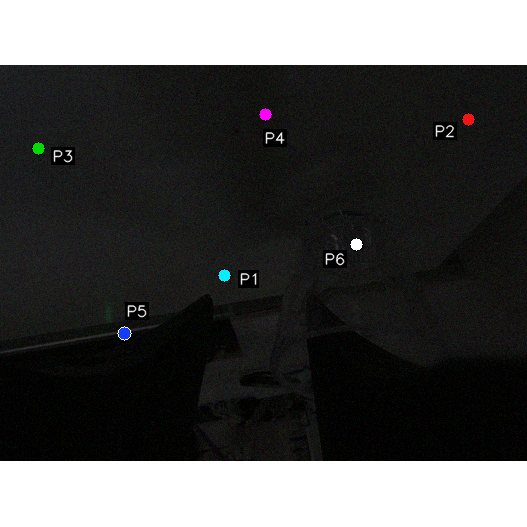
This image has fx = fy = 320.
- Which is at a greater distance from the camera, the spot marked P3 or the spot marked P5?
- the spot marked P5
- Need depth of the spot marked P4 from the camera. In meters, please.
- About 0.102 m.
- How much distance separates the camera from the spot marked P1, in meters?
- About 0.194 m from the camera.
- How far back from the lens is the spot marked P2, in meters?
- Looks like 0.118 m.
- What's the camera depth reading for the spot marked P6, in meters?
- Close to 0.144 m.
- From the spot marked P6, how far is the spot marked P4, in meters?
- approx 0.070 m
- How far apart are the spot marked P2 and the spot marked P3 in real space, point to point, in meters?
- Best guess: 0.147 m.
